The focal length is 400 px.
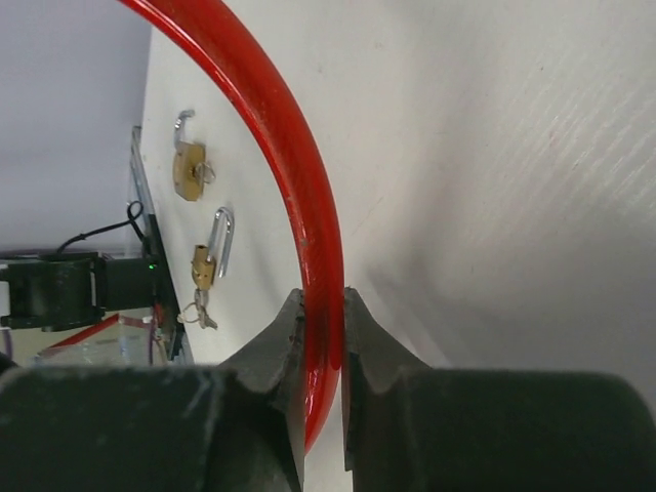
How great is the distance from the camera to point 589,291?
0.094 m

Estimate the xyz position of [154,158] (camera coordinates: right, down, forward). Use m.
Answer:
(-0.232, -0.120, 0.526)

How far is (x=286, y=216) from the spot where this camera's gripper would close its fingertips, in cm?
8.3

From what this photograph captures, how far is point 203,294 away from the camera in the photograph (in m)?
0.348

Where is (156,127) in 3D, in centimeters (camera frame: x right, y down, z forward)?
(-22.1, -15.5, 50.7)

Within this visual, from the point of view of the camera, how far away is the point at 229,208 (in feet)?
0.968

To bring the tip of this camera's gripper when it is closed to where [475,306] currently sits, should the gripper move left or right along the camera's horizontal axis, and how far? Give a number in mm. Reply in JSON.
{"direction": "right", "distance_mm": 46}

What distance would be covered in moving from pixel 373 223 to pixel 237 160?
15.3 cm

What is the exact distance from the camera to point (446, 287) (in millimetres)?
130

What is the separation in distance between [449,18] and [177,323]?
0.398m

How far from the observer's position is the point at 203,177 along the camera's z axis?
1.111 feet

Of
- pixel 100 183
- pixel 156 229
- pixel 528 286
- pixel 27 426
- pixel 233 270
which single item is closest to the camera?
pixel 27 426

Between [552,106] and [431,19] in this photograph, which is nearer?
[552,106]

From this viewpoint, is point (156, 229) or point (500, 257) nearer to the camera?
point (500, 257)

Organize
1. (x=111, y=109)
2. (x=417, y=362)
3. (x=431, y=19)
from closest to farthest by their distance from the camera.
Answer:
(x=417, y=362), (x=431, y=19), (x=111, y=109)

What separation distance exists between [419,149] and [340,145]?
4.8 cm

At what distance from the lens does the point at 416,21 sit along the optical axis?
5.38 inches

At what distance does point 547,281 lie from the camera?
0.103 meters

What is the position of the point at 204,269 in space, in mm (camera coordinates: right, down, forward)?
(-100, 16, 320)

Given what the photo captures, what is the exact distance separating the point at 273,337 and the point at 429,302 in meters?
0.063

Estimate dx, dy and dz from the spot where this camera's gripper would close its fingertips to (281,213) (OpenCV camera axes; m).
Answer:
(-0.026, -0.037, 0.076)

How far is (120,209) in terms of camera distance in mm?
762

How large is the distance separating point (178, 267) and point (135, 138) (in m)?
0.346

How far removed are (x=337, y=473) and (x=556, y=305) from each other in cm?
13.6

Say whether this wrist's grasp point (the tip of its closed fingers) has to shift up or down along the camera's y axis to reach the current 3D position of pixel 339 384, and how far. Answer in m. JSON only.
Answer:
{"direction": "down", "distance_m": 0.044}

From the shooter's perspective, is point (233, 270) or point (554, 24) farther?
point (233, 270)

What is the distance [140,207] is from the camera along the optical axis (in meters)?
0.596
